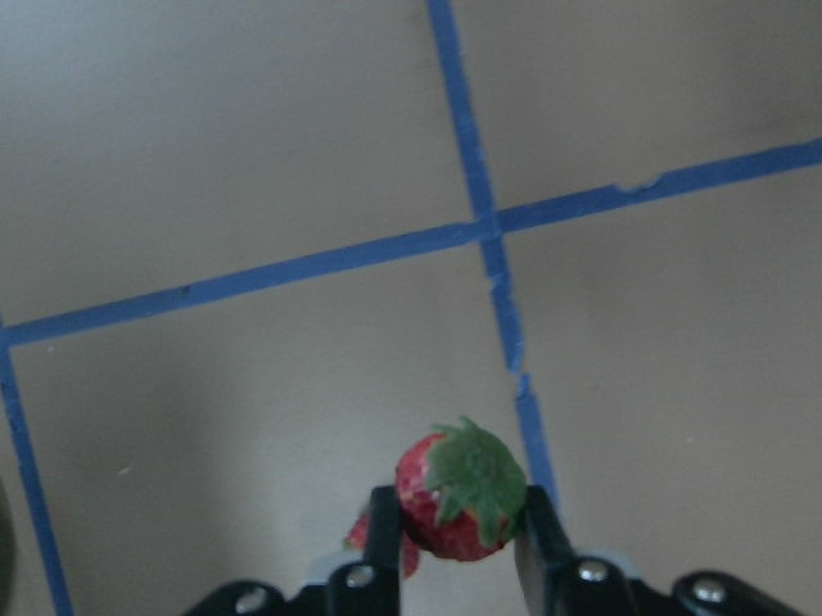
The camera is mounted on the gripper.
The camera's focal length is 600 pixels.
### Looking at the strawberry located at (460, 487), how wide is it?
34 millimetres

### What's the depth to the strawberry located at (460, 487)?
149 millimetres

